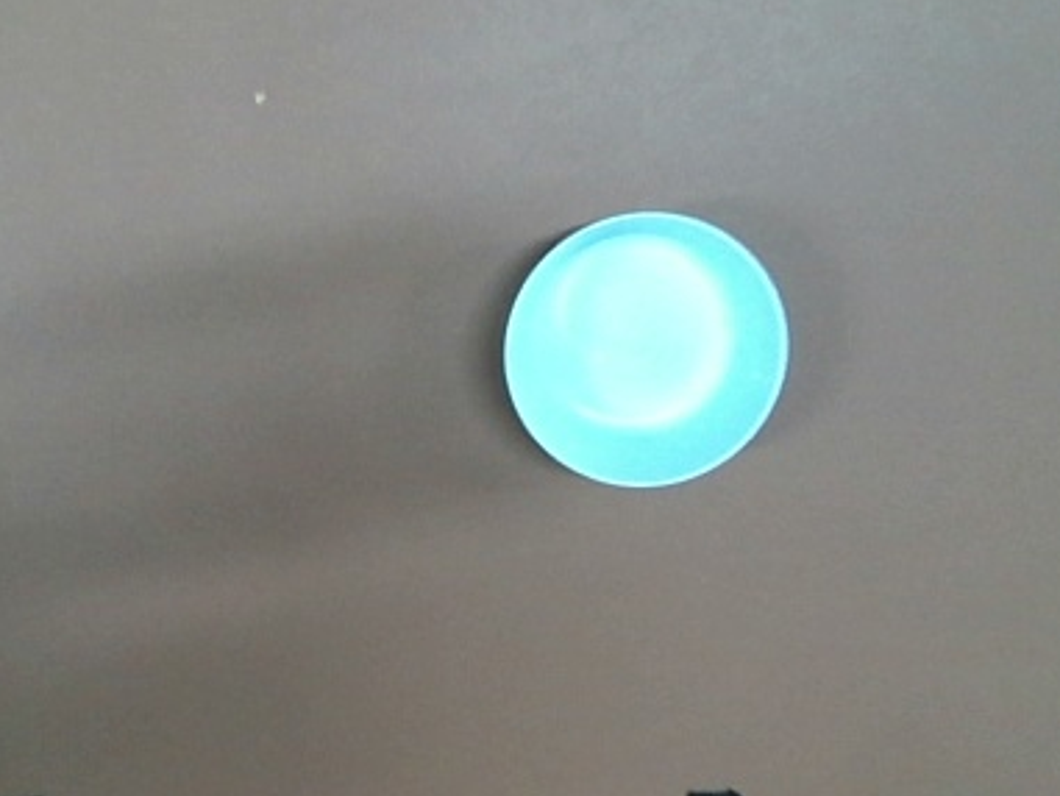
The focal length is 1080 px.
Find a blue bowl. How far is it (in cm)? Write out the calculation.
Position in the image: (646, 332)
Edge pixels: (504, 349), (785, 349)
Apparent span = 785 − 504 = 281 px
Physical span ≈ 12.0 cm
Depth = focal length × physical span / apparent span = 1080 × 12.0 / 281 = 46.1 cm
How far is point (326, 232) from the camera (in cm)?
48.6
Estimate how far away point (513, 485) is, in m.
0.513
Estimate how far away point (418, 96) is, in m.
0.467
